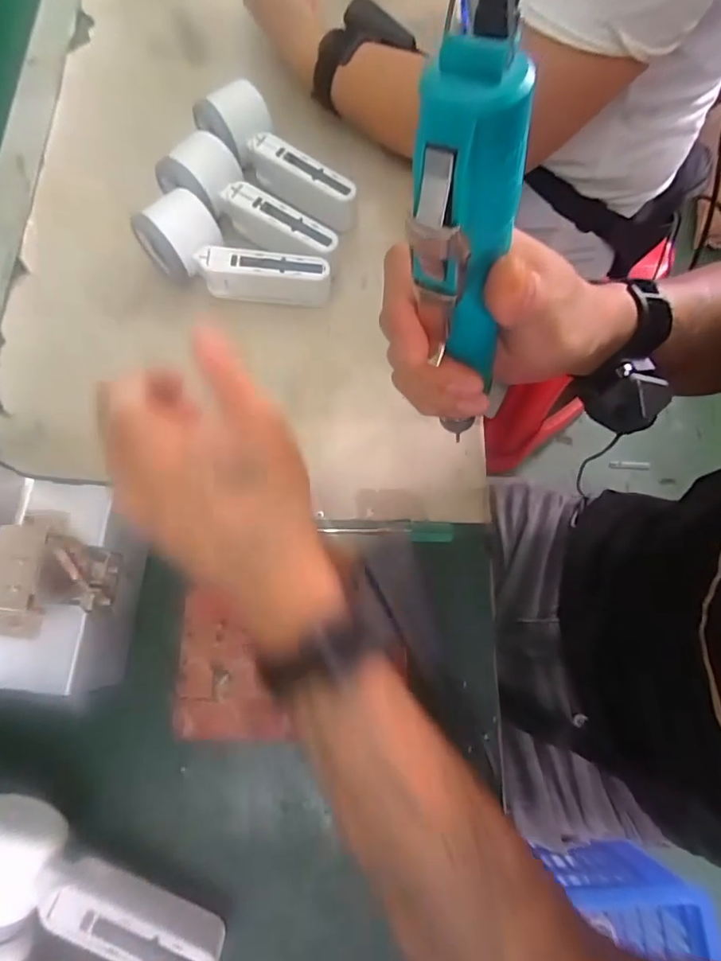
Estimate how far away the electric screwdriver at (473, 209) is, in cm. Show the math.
Edge pixels: (483, 34), (446, 354)
Physical span across the view ≈ 13.1 cm
Span in pixels = √((483 - 446)² + (354 - 34)²) = 322 px
Focal length ≈ 520 px
Distance from the camera = focal length · physical span / span in pixels = 520 · 13.1 / 322 = 21.2 cm
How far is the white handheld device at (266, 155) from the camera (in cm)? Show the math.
Edge pixels: (209, 94), (354, 223)
Physical span across the view ≈ 17.2 cm
Span in pixels = √((354 - 209)² + (223 - 94)²) = 194 px
Distance from the camera = focal length · physical span / span in pixels = 520 · 17.2 / 194 = 46.1 cm
